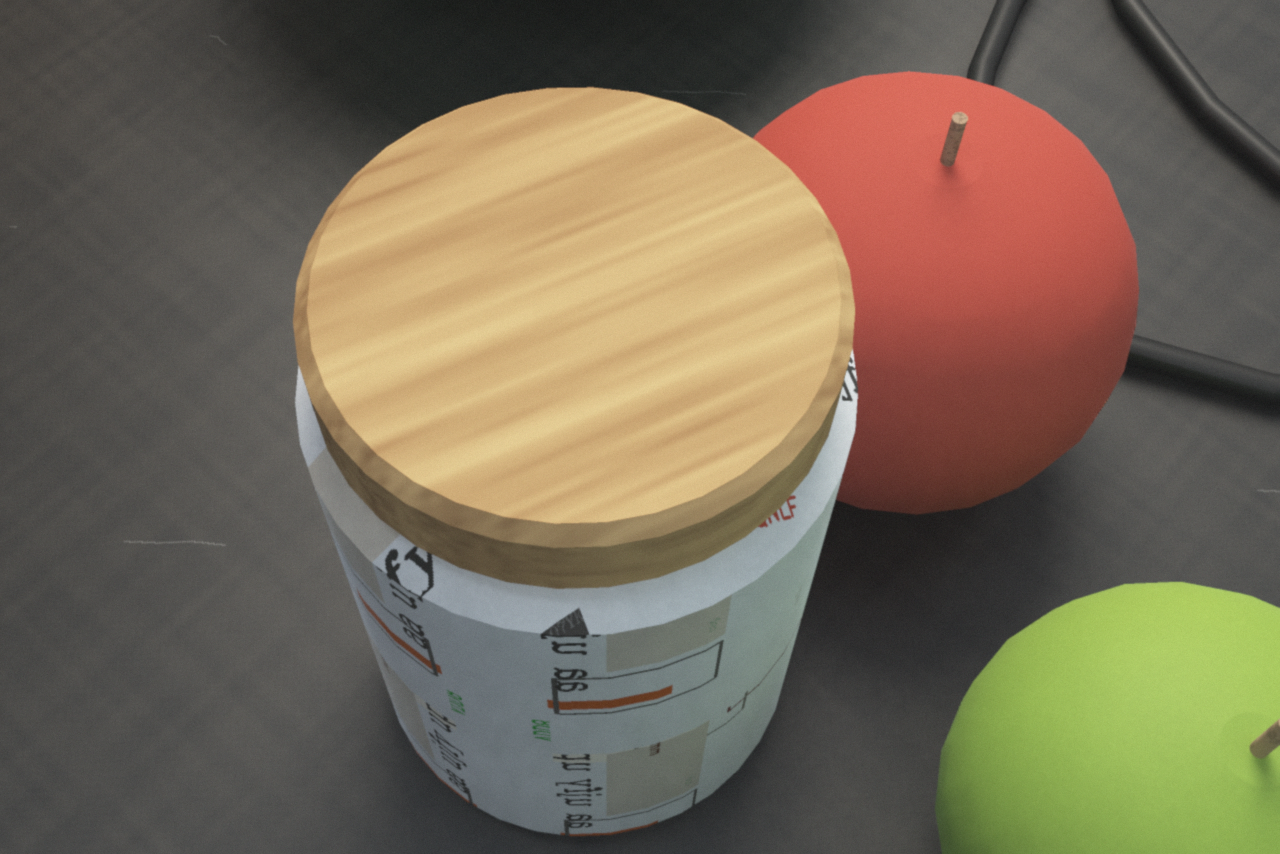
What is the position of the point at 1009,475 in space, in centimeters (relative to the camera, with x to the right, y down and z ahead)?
(6.4, 0.8, 25.6)

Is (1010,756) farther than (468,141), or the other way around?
(1010,756)

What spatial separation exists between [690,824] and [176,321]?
0.151 metres

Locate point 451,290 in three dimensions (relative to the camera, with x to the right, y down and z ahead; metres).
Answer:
(-0.023, -0.016, 0.178)

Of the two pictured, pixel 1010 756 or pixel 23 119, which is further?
pixel 23 119

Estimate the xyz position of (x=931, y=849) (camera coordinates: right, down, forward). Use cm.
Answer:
(5.1, 7.4, 26.0)

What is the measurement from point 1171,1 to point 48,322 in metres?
0.277

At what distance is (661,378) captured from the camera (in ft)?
0.565

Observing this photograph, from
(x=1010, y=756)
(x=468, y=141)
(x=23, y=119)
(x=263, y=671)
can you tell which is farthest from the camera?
(x=23, y=119)

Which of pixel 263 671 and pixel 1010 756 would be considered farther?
pixel 263 671

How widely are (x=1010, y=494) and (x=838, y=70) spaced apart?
11.8 centimetres

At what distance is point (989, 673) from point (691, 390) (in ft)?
0.287

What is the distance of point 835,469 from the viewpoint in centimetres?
18.8

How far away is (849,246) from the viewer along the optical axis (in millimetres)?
239

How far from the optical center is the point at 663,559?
170mm

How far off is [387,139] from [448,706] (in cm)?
16.9

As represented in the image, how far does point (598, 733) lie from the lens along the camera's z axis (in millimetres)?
209

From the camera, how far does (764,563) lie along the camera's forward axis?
0.182 m

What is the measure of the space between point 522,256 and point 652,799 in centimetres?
10.3

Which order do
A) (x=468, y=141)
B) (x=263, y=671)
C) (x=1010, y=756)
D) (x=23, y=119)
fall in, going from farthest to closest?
(x=23, y=119)
(x=263, y=671)
(x=1010, y=756)
(x=468, y=141)

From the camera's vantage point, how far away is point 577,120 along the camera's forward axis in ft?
0.631

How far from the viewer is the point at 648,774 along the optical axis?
0.229m

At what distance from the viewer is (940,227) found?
237 millimetres
